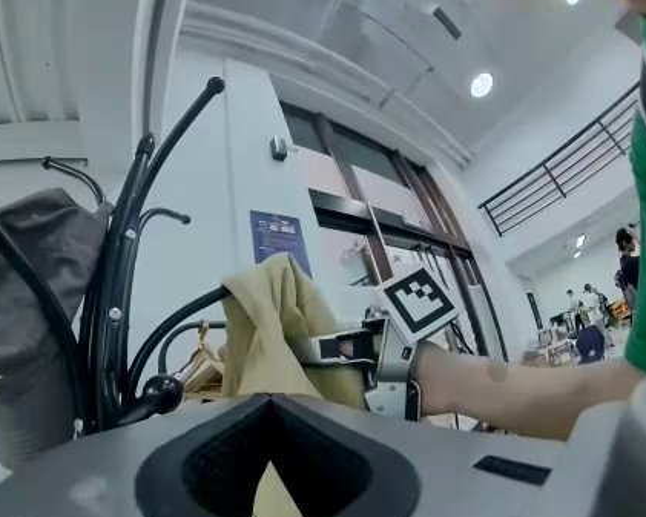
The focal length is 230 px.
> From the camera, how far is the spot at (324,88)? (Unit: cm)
I'd say 292.8 cm.
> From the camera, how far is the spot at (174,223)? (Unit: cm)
I'd say 89.7 cm.
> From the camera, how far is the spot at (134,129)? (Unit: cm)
I'd say 75.0 cm.
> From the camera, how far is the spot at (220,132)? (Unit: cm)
I'd say 136.2 cm.
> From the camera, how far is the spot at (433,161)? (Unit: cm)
I'd say 456.0 cm.
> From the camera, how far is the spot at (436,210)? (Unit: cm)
I'd say 399.0 cm.
